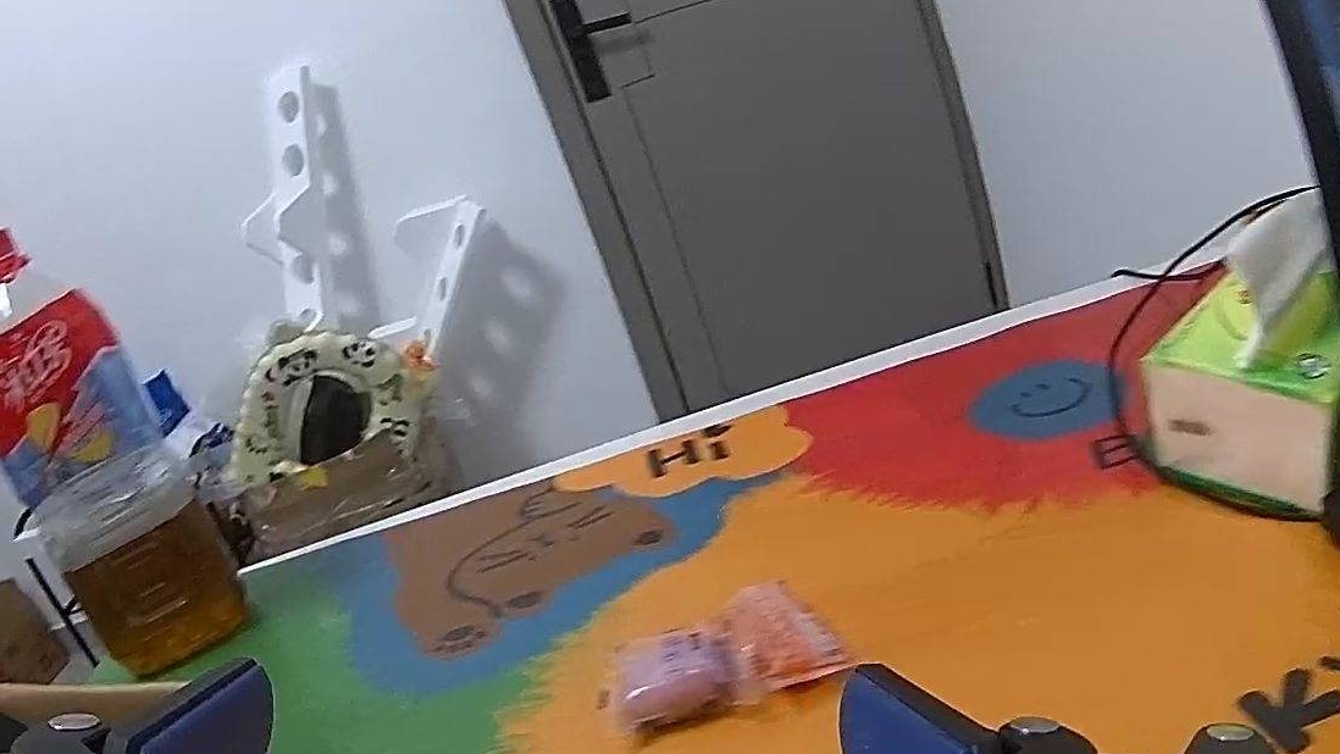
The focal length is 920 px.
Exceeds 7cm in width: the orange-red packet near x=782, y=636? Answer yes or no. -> No.
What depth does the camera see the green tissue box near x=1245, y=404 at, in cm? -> ~28.9cm.
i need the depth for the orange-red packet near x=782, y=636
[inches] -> ~13.4in.
